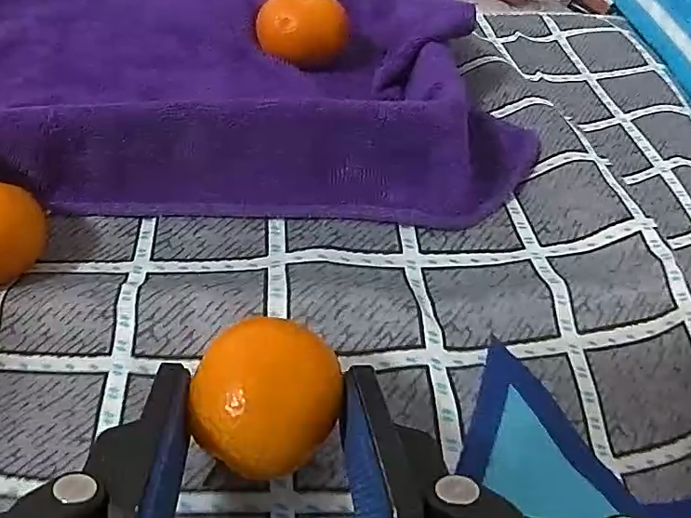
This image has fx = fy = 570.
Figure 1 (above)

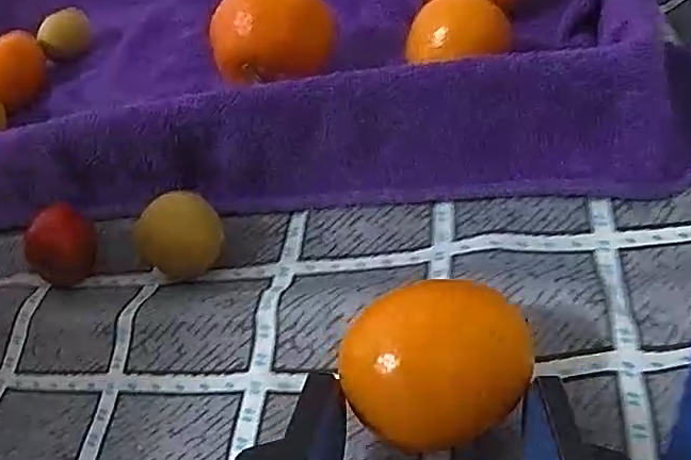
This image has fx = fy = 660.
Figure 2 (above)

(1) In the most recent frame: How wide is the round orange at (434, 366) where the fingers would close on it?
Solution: approx. 3.6 cm
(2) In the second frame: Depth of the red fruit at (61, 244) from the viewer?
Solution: approx. 17.4 cm
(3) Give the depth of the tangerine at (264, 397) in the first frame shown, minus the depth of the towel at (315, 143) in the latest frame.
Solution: -7.4 cm
